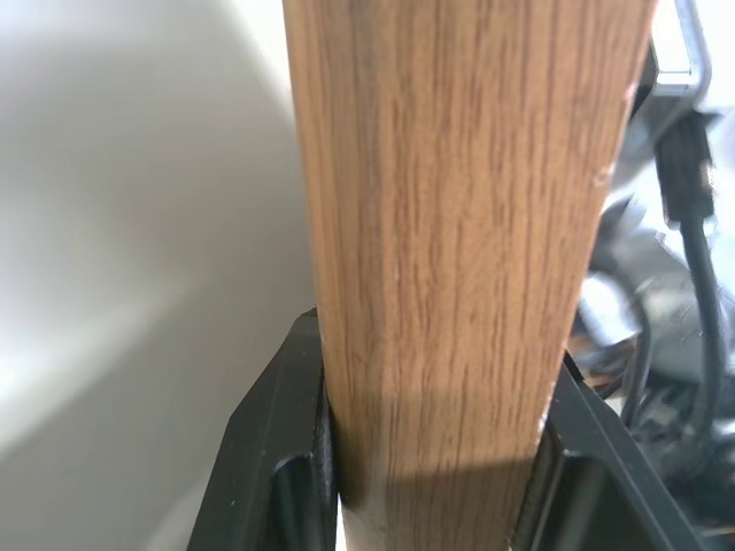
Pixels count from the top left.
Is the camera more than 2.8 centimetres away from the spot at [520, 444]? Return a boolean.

True

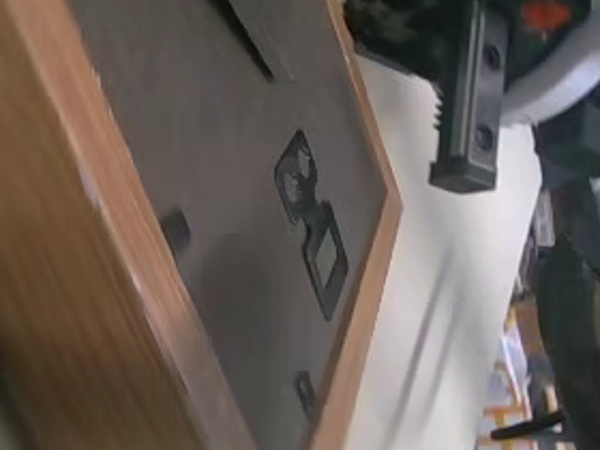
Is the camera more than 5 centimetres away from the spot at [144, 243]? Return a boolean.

True

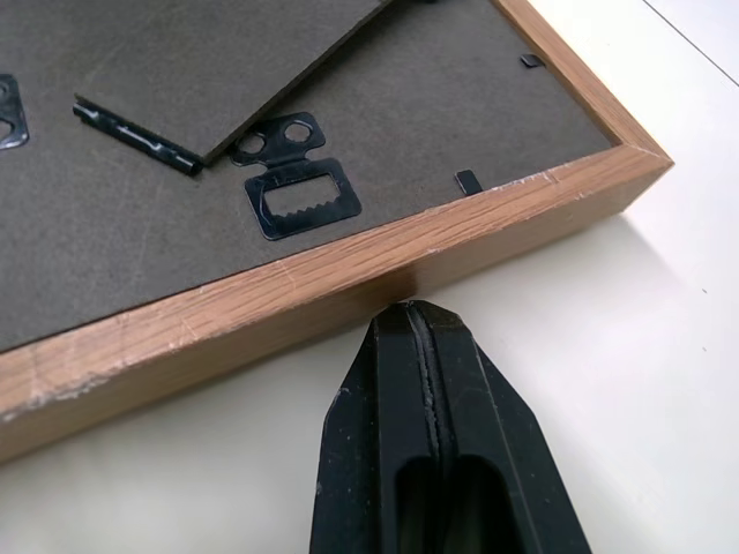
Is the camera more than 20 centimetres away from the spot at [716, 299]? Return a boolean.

False

